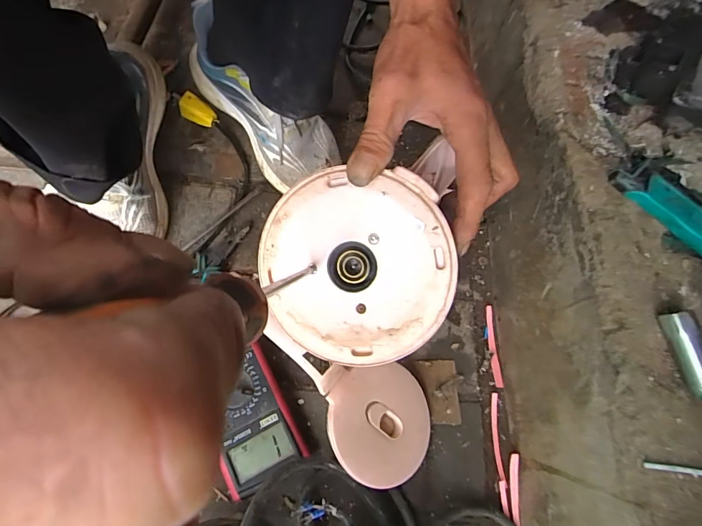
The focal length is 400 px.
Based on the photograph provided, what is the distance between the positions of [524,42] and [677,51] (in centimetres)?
15.1

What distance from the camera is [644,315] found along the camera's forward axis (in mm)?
355

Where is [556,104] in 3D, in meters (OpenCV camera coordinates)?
(0.223, -0.174, 0.463)

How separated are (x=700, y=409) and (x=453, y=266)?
23.6cm

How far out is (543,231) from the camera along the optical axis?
0.445m

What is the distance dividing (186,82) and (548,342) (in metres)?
0.595

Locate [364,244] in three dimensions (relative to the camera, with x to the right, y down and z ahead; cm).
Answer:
(0.9, -1.3, 29.4)

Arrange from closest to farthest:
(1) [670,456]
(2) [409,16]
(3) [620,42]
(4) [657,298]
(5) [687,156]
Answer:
(2) [409,16]
(1) [670,456]
(4) [657,298]
(5) [687,156]
(3) [620,42]

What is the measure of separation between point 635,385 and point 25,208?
0.404 metres

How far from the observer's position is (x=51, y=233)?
0.232 ft

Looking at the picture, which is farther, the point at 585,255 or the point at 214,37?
the point at 214,37

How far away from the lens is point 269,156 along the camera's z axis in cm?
50.1

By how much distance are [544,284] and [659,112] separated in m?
0.209

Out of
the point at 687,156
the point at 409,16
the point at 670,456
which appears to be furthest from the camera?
the point at 687,156

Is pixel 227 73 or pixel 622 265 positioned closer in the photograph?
pixel 622 265

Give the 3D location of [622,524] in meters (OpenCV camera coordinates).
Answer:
(0.208, 0.203, 0.330)

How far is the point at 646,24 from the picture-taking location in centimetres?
49.1

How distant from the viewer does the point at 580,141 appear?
425mm

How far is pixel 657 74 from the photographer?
42.6 centimetres

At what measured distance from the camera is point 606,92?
46.5 centimetres

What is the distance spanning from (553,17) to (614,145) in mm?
185

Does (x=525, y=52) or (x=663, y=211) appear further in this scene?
(x=525, y=52)

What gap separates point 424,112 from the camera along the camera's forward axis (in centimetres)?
26.7
